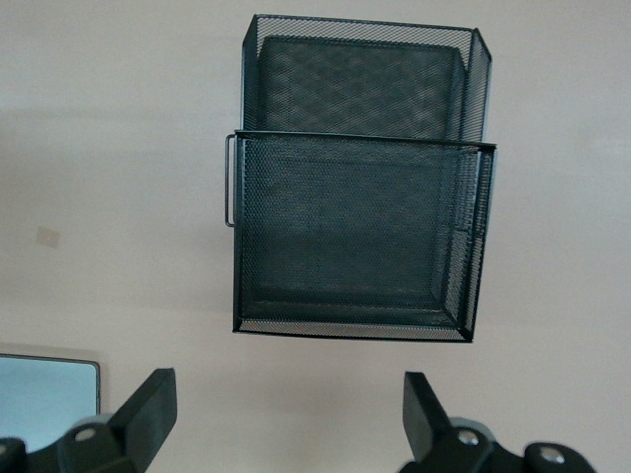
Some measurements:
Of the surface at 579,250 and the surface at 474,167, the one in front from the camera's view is the surface at 474,167.
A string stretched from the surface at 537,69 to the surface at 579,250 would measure 25.3 cm.
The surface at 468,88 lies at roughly 43.3 cm from the camera.
